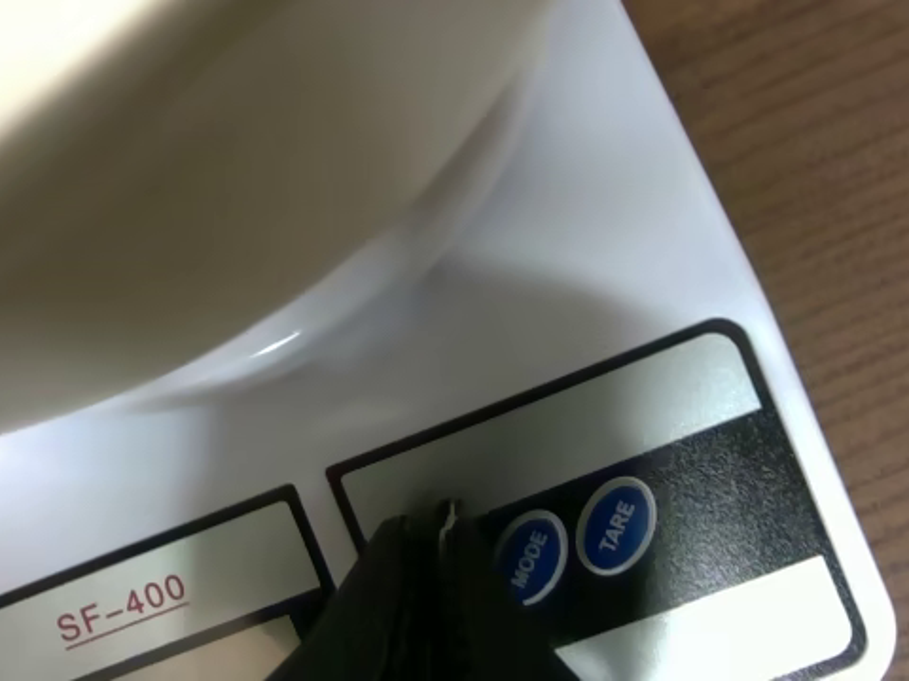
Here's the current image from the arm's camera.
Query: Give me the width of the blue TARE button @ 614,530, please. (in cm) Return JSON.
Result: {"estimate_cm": 1.1}
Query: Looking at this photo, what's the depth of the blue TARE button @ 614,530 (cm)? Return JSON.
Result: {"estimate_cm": 9.3}
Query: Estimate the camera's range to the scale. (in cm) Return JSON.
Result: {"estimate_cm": 9.4}
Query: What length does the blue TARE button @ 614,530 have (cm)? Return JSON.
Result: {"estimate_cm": 1.5}
